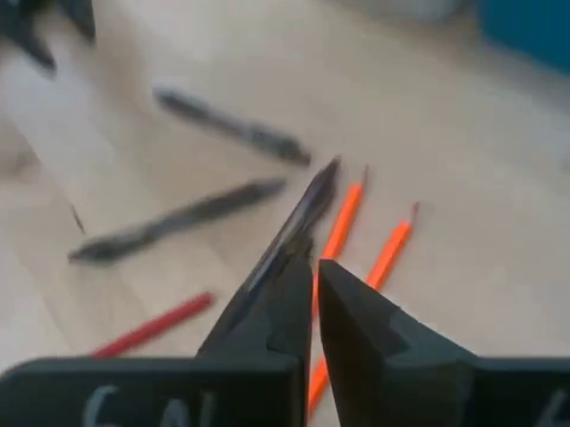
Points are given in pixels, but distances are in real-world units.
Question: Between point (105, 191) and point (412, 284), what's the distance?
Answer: About 21.1 centimetres.

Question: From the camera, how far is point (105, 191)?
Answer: About 26.8 centimetres.

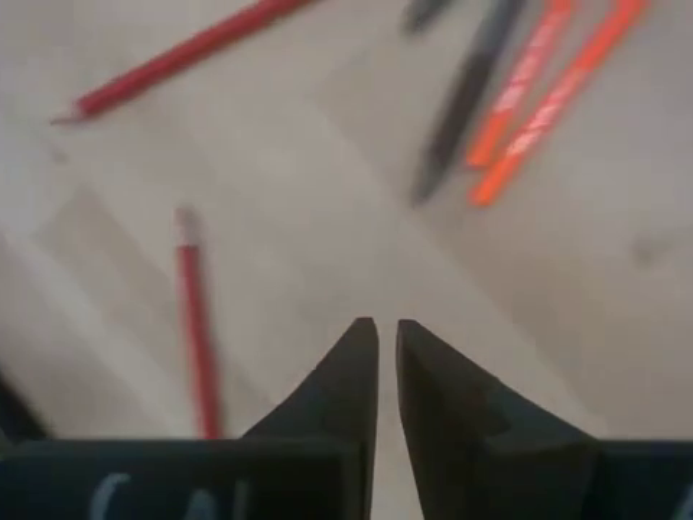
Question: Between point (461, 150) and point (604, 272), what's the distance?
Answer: About 6.7 centimetres.

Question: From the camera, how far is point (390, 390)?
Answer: About 6.8 centimetres.

